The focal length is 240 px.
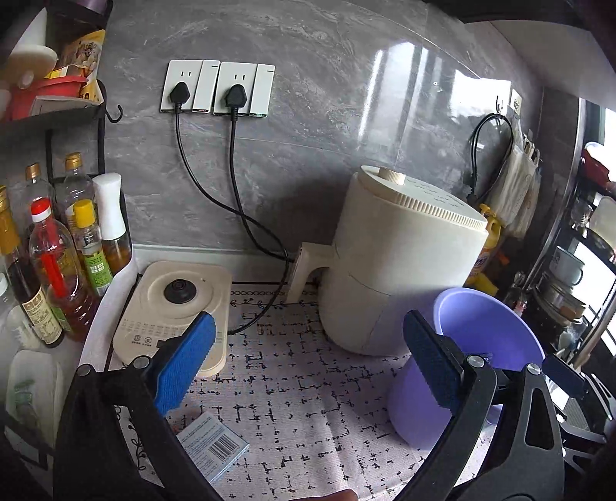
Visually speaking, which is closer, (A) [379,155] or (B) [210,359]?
(B) [210,359]

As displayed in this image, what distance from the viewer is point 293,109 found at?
0.34m

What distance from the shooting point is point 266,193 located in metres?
0.40

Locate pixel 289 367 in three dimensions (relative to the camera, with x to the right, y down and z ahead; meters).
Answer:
(-0.026, 0.171, 0.307)

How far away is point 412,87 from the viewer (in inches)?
13.61

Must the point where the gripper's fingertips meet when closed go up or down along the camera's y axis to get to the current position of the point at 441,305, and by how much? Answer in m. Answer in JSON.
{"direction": "down", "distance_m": 0.031}

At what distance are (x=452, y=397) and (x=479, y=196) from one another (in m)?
0.64

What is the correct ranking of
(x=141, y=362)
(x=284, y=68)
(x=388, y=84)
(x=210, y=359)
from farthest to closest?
(x=388, y=84) → (x=284, y=68) → (x=210, y=359) → (x=141, y=362)

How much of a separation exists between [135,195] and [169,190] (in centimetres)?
7.1

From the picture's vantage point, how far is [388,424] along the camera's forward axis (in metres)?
0.24

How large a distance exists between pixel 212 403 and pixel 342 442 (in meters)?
0.17

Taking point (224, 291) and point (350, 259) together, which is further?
point (224, 291)

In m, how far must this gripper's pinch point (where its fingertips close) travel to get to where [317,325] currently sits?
0.28

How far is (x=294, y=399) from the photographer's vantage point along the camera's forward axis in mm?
264

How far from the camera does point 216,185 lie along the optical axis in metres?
0.37

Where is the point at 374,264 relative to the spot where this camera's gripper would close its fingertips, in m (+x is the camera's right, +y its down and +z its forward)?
(0.079, -0.015, 0.141)

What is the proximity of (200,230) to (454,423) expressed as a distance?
1.453 feet

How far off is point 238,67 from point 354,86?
0.640ft

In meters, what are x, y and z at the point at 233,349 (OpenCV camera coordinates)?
(-0.109, 0.150, 0.312)

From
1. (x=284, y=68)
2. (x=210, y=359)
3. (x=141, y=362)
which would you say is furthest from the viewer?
(x=284, y=68)

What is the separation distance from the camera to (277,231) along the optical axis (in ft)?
1.46

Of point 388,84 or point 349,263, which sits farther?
point 388,84

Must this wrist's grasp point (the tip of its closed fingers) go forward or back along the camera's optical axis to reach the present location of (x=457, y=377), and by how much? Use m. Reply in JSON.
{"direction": "back", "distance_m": 0.068}

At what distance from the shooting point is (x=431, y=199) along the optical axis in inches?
10.27

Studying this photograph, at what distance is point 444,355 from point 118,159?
481mm

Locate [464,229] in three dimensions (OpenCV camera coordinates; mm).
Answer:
(182, -20, 229)

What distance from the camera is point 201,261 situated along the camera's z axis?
1.380ft
